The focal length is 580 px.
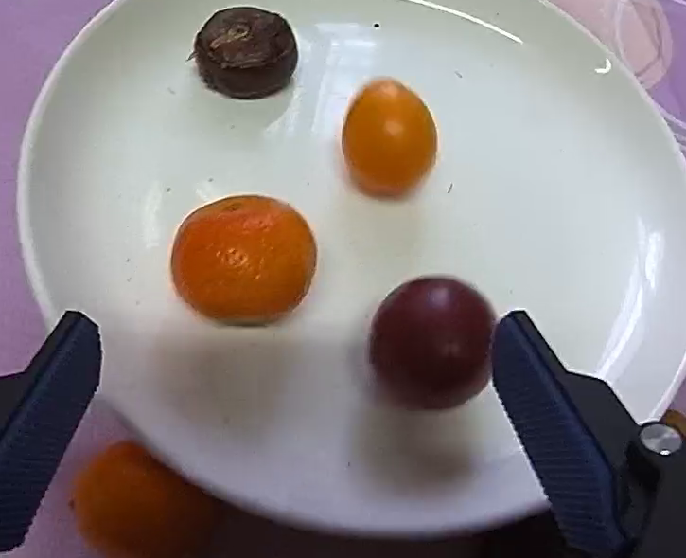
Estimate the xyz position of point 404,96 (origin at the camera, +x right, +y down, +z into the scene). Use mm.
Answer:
(22, -62, 192)

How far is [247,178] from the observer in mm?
209

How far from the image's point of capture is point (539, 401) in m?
0.10

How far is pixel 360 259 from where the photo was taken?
0.20 metres

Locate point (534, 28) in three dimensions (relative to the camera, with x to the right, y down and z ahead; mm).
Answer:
(94, -115, 249)

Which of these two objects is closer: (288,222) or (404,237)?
(288,222)

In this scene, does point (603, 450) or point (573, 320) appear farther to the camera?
point (573, 320)

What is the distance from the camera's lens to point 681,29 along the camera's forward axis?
0.973 feet

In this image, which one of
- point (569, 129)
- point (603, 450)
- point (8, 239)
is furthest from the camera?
point (569, 129)

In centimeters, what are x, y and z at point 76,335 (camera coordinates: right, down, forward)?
(-5.1, 1.3, 10.4)

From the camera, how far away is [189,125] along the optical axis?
21.4 centimetres

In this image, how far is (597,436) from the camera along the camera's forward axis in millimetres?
84

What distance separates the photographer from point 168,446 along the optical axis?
137 millimetres

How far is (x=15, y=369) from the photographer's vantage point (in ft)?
0.55

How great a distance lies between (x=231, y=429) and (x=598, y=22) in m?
0.28

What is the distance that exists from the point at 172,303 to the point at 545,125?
17.5 centimetres

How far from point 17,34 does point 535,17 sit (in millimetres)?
247

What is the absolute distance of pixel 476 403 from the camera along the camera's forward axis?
18.6 cm

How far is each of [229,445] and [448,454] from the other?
2.62 inches

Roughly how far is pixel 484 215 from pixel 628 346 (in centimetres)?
7.5

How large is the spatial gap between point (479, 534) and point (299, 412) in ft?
0.23

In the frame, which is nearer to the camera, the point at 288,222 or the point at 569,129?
the point at 288,222

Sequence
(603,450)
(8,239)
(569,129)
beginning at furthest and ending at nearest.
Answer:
(569,129) > (8,239) > (603,450)
